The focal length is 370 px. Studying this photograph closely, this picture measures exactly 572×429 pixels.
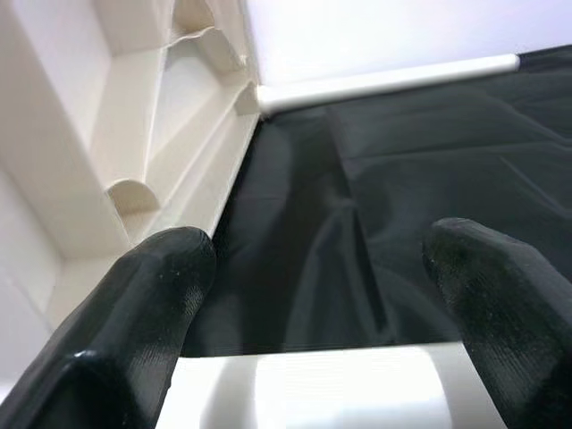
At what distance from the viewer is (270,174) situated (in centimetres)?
37.0

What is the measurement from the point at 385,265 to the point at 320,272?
39 mm

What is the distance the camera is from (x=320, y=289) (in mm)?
212

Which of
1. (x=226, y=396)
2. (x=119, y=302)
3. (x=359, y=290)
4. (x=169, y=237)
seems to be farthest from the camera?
(x=359, y=290)

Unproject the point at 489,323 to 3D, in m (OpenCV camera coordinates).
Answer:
(0.040, 0.022, 0.072)

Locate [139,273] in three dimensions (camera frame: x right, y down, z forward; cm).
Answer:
(-2.8, 1.1, 6.7)

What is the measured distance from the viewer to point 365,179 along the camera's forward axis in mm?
326

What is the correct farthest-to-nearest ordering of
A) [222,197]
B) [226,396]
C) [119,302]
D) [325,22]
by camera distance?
[325,22] → [222,197] → [226,396] → [119,302]

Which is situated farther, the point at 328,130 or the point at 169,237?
the point at 328,130

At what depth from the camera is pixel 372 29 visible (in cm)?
56.9

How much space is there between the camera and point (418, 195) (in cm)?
28.5

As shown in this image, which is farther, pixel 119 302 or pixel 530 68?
pixel 530 68

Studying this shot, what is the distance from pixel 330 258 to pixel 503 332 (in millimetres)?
167

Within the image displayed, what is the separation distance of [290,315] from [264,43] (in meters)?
0.510

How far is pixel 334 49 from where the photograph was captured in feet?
1.921

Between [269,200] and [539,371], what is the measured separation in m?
0.271

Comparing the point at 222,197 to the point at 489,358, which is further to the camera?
the point at 222,197

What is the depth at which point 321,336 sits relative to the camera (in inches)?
6.82

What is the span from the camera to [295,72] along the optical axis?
604 millimetres

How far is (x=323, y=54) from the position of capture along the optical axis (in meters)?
0.590

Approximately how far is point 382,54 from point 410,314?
521 millimetres

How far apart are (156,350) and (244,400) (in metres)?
0.060

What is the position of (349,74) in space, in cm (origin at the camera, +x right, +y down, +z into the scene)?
(10.2, -23.1, 60.5)
